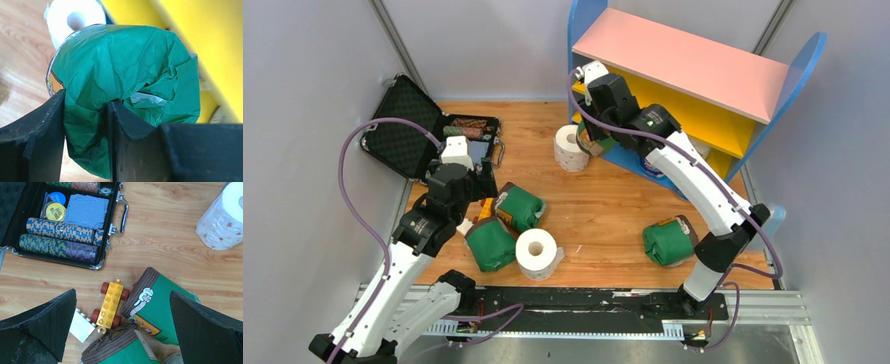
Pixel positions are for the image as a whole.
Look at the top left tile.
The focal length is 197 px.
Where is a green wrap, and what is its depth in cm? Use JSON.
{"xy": [122, 67], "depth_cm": 12.3}
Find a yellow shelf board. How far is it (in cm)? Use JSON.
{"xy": [223, 17], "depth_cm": 22.5}
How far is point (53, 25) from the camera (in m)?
0.354
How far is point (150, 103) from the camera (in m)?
0.138
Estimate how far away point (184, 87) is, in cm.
14.5
